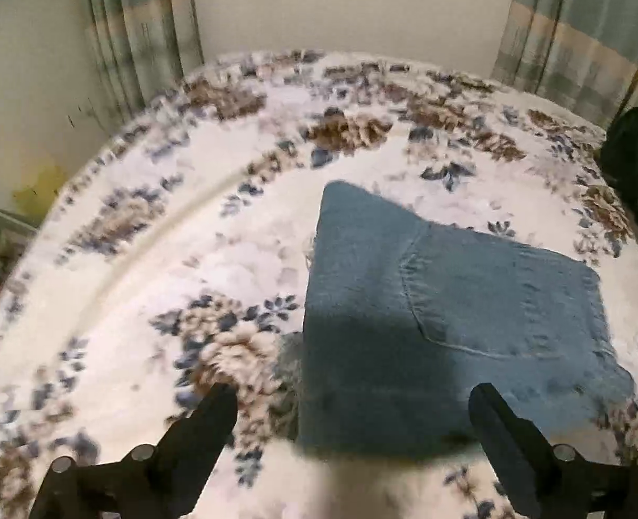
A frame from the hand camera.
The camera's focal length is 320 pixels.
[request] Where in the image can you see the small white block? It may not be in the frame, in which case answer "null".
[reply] null
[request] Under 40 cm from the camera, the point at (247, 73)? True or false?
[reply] False
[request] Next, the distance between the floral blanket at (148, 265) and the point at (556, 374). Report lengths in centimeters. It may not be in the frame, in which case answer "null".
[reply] ~50.4 cm
